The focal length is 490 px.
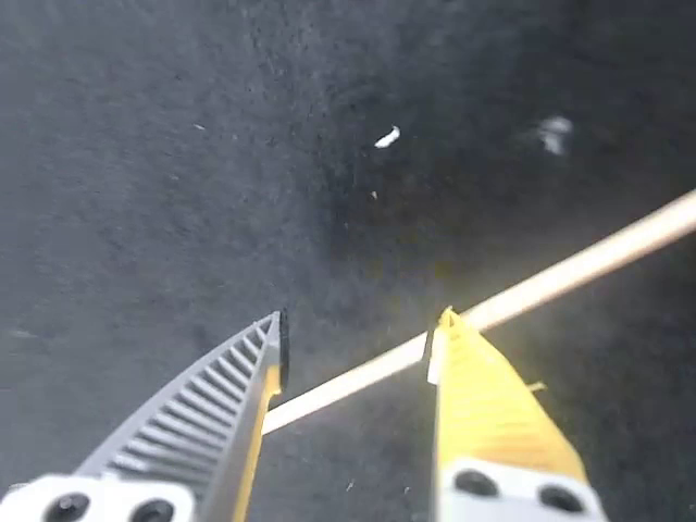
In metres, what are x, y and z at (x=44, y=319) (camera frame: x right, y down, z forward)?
(-0.106, 0.024, 0.180)

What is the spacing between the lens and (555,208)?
132mm

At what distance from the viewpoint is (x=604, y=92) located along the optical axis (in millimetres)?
121

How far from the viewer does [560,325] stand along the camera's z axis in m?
0.139

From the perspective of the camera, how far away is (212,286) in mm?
162

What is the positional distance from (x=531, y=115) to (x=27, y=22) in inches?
5.97

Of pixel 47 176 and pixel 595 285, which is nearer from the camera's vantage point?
pixel 595 285

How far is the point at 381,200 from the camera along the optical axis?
142 millimetres

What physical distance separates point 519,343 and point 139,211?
0.124 metres

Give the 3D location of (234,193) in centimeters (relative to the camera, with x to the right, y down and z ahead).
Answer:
(-3.1, -1.9, 15.1)

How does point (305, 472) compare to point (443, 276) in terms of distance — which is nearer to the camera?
point (443, 276)

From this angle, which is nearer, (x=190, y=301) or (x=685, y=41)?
(x=685, y=41)

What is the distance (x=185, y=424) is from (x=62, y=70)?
0.404 ft

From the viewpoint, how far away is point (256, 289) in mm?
159

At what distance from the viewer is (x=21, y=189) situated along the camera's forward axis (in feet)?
0.559

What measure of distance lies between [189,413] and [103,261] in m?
0.096

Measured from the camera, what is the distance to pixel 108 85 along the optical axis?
152 millimetres
